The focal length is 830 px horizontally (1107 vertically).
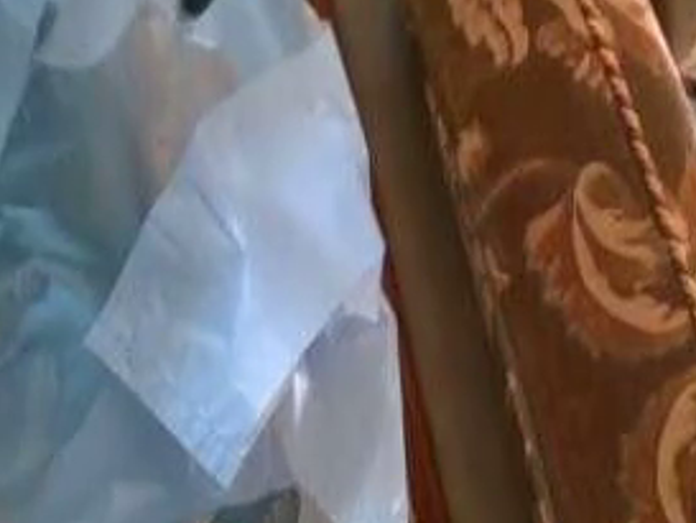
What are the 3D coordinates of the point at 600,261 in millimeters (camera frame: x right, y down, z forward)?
(209, 0, 667)

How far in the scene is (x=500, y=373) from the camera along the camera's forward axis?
2.262 feet

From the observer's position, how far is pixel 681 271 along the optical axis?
2.144 ft

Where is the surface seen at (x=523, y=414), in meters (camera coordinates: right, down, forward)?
(0.143, 0.093, 0.662)

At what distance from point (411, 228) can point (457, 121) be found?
109 mm

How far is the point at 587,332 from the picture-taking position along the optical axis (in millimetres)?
658

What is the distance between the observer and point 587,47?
0.71 metres

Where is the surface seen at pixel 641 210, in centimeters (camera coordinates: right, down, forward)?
(24.5, -3.2, 67.0)

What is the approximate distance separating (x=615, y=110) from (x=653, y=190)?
0.203 ft

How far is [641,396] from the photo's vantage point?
0.64 metres

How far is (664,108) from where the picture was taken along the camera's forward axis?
0.71 m

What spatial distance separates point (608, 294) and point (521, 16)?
8.07 inches

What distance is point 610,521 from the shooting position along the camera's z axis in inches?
24.45

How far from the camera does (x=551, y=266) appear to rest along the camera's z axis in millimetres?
677

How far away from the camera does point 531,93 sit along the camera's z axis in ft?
2.34

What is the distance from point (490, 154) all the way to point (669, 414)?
222mm
